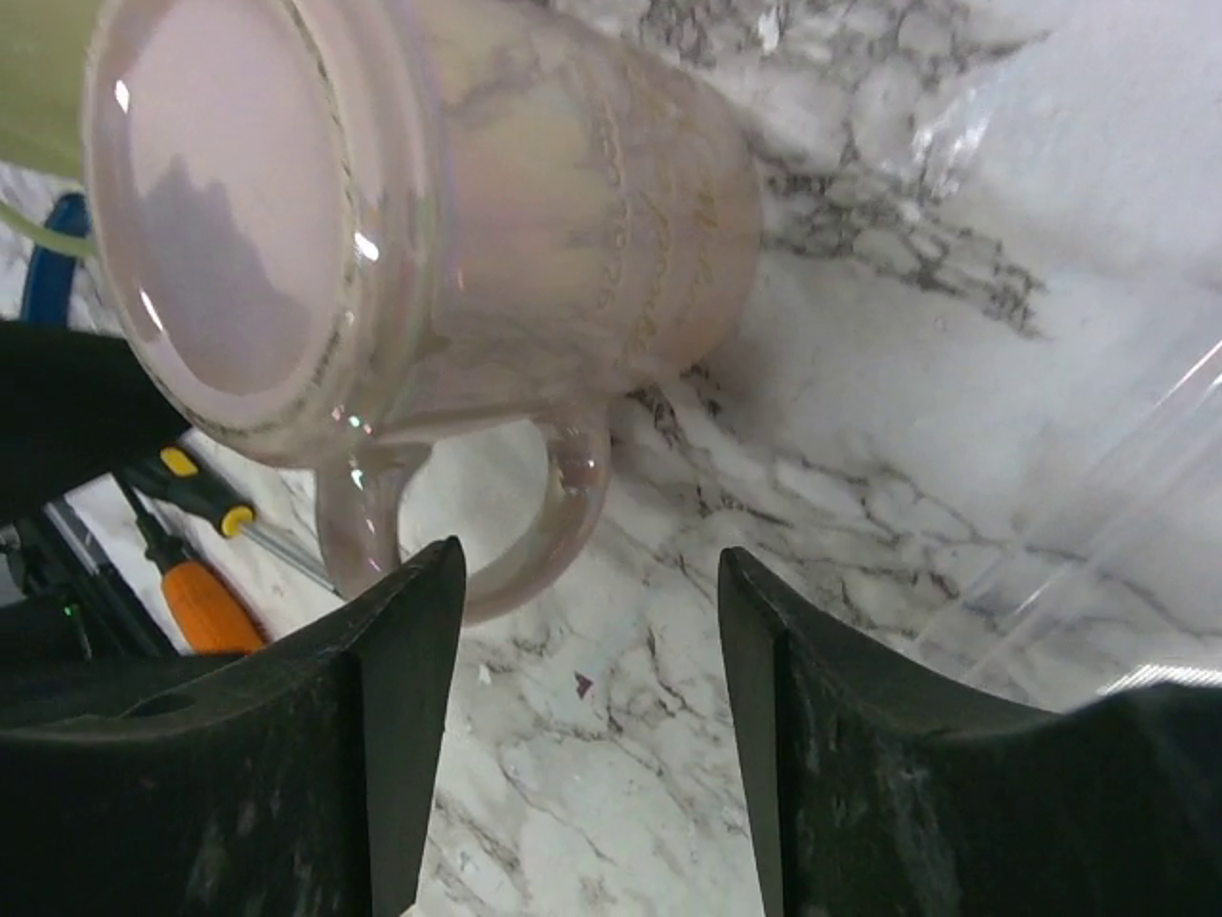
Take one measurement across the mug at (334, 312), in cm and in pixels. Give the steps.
True size ~ 12.9 cm
Edge pixels: (117, 312), (737, 312)
Apparent size = 737 - 117 = 620 px
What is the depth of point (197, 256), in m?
0.12
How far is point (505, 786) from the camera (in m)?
0.28
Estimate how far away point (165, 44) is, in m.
0.11
